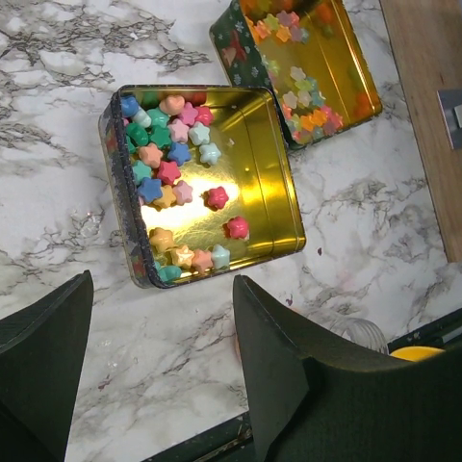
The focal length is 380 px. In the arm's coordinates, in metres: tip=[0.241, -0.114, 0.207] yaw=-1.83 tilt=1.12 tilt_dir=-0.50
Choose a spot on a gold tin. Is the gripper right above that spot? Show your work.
Gold tin: at (251, 170)
Where the gripper would land: (69, 297)
Error right in the image ≈ 0.184 m
Error up in the image ≈ 0.138 m
Image right, in the arm's axes = (cos(yaw), sin(yaw)) = (cos(-1.83), sin(-1.83)) = (-0.256, -0.967)
Image up, in the arm's axes = (-sin(yaw), cos(yaw)) = (0.967, -0.256)
Move = error right × image right + error up × image up = 0.184 × (-0.256, -0.967) + 0.138 × (0.967, -0.256) = (0.086, -0.213) m
Goal = tip + move = (0.241, -0.114) + (0.086, -0.213) = (0.327, -0.327) m
Length of the move = √(0.086² + (-0.213)²) = 0.230 m
Lined up (within 0.02 m)? 0.230 ≥ 0.02, so no
